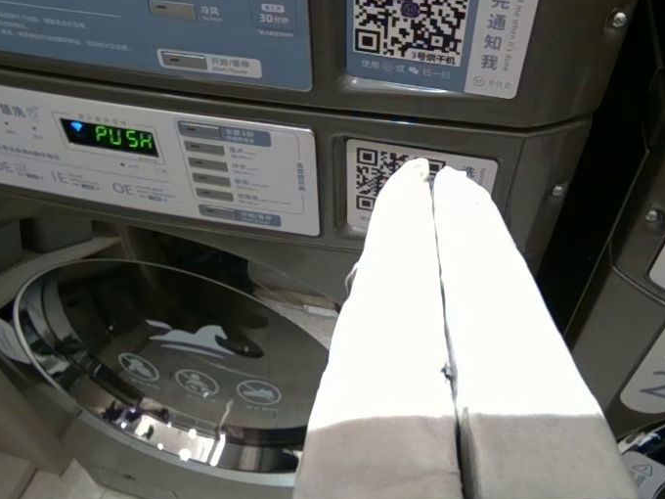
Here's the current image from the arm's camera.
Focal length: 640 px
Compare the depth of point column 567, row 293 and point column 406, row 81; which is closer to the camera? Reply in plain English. Point column 406, row 81 is in front.
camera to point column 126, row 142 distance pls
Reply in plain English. Approximately 44.8 cm.
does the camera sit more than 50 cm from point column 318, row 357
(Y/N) Y
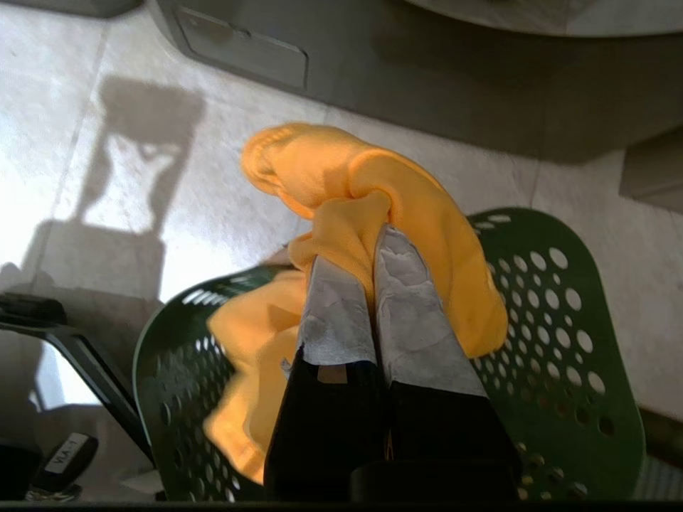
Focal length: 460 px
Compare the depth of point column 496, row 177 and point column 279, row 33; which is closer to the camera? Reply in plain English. Point column 279, row 33 is in front.
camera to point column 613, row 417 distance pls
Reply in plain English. Approximately 41.8 cm.
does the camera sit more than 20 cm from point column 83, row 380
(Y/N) Y
